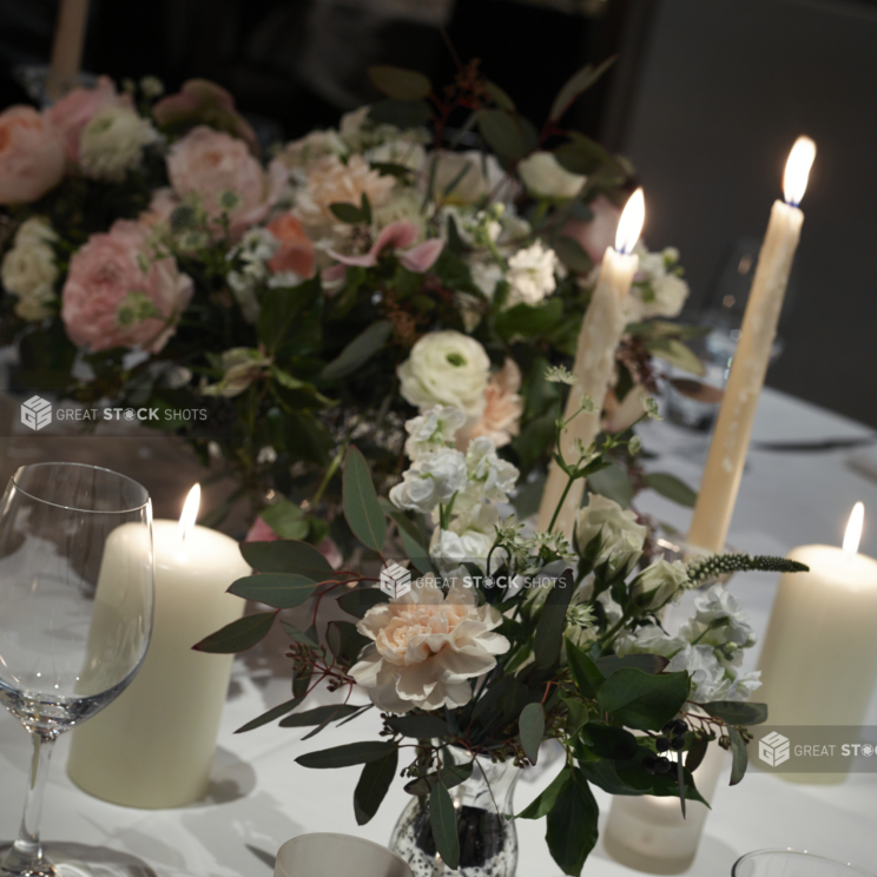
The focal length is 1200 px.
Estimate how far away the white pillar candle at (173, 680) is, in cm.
76.3
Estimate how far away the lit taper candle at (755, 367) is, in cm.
88.1
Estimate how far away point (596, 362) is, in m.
0.758
